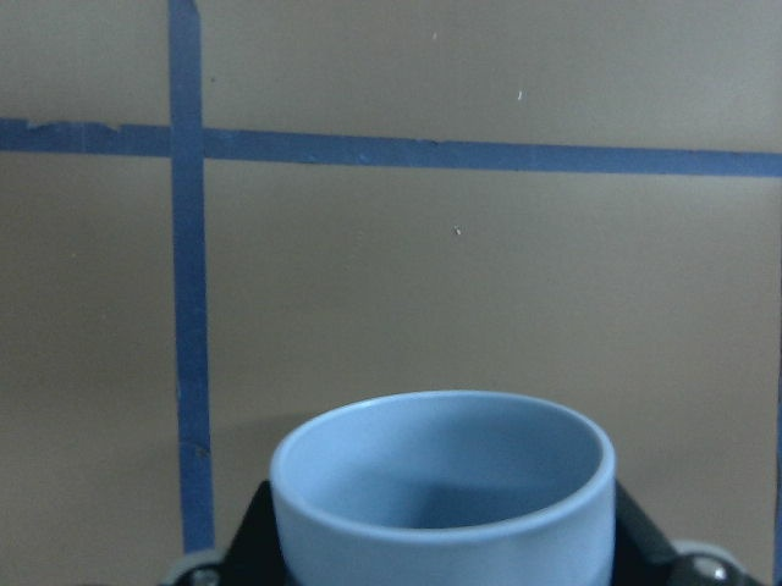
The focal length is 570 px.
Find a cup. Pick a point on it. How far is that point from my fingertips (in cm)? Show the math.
Where the fingertips would meet: at (435, 497), depth ≈ 16.0 cm
Cup: at (433, 487), depth ≈ 17.7 cm
Ahead = object depth − fingertip depth = 17.7 − 16.0 = 1.7 cm
Right of the fingertips ≈ 0.1 cm
Down from the fingertips ≈ 0.3 cm
Distance = √(ahead² + right² + down²) = √(1.7² + 0.1² + 0.3²) = 1.7 cm
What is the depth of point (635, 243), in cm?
21.3
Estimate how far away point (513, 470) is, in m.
0.177
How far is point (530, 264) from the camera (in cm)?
20.5
